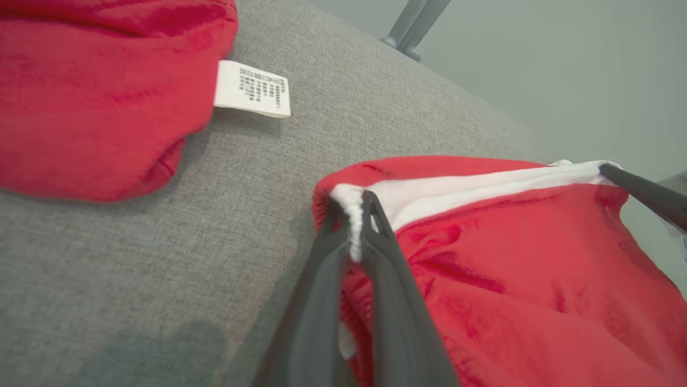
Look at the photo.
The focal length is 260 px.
Operator: The red garment at pixel 108,62 — depth?
A. 2 cm
B. 1 cm
C. 4 cm
D. 9 cm
Robot: D.
Operator: will need to grip the white care label, how wide is it
A. 7 cm
B. 3 cm
Robot: B.
